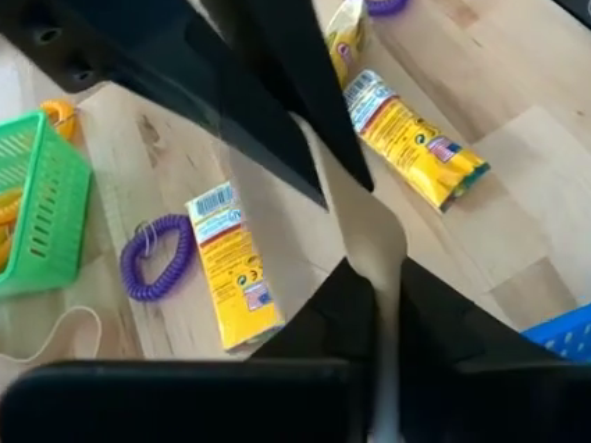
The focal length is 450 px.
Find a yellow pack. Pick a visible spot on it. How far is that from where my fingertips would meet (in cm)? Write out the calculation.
Where the fingertips would meet: pixel (374, 274), depth ~ 11.0 cm
Yellow pack: pixel (248, 313), depth ~ 23.2 cm
Ahead = object depth - fingertip depth = 23.2 - 11.0 = 12.2 cm
Right of the fingertips ~ -5.4 cm
Down from the fingertips ~ 4.1 cm
Straight-line distance = sqrt(ahead**2 + right**2 + down**2) = sqrt(12.2**2 + (-5.4)**2 + 4.1**2) = 14.0 cm
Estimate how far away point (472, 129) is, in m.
0.251
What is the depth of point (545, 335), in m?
0.150
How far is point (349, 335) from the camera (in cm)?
6.5
